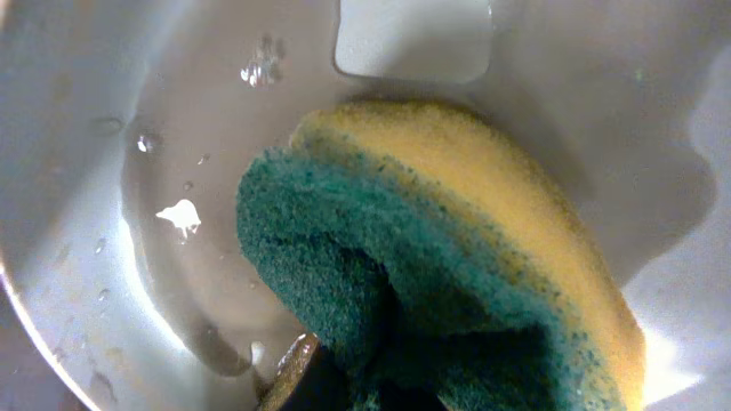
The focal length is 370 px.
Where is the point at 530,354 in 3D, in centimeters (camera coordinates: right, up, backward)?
(3.2, -2.9, -7.1)

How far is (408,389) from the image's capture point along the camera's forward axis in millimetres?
62

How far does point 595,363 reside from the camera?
0.227 feet

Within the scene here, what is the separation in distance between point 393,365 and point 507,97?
5.8 cm

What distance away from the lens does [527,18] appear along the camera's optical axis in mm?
64

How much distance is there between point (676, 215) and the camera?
7.9 cm

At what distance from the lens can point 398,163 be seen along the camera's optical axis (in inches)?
2.83

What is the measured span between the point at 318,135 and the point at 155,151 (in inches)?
1.87

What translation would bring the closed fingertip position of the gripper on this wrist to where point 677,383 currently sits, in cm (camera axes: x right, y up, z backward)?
(8.7, -1.5, -0.6)

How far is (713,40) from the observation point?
6.2 centimetres

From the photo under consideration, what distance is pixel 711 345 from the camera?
3.76 inches

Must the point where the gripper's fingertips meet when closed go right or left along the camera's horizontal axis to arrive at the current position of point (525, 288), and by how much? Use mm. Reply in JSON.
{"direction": "right", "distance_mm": 31}

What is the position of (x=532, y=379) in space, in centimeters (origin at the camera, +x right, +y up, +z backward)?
(3.2, -3.4, -7.1)

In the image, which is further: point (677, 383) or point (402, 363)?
point (677, 383)

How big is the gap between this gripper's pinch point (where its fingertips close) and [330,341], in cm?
2.2

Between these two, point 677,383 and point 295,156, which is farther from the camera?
point 677,383

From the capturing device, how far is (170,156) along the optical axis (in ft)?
0.312

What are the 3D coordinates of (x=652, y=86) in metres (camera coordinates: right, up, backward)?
(0.051, 0.022, -0.066)

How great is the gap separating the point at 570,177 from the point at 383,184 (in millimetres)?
40

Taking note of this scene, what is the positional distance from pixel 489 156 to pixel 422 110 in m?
0.017

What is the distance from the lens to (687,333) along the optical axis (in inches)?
3.72

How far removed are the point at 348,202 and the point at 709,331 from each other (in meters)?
0.098

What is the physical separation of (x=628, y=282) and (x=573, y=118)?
4.5 cm

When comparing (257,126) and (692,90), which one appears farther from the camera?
(257,126)
